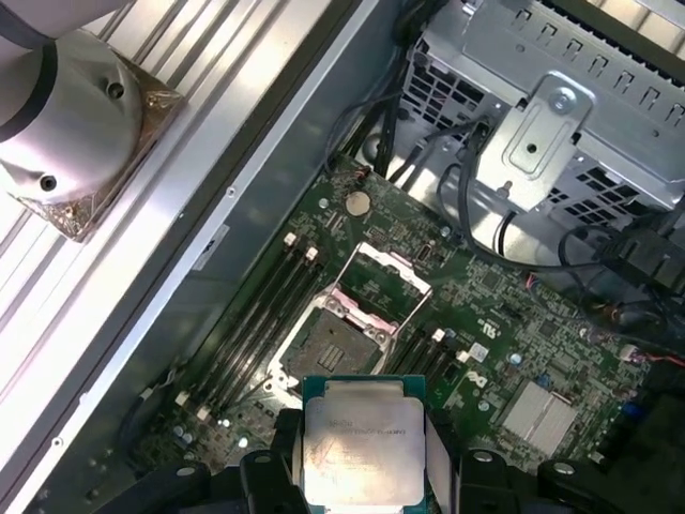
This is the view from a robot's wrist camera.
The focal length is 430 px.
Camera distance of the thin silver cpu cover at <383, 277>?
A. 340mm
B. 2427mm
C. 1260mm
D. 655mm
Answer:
A
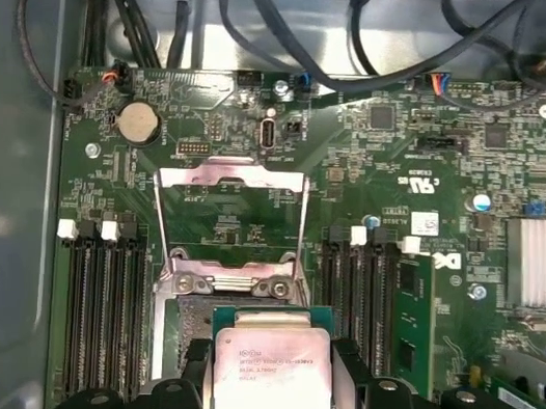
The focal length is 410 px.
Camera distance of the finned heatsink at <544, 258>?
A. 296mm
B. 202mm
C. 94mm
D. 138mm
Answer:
B
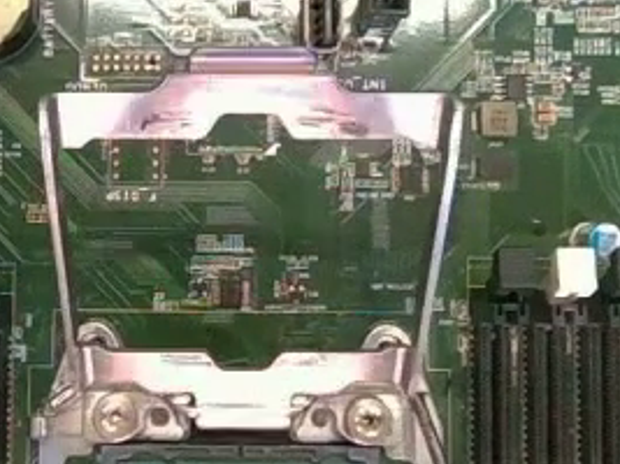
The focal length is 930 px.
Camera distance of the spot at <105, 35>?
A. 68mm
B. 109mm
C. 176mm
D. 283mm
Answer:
C
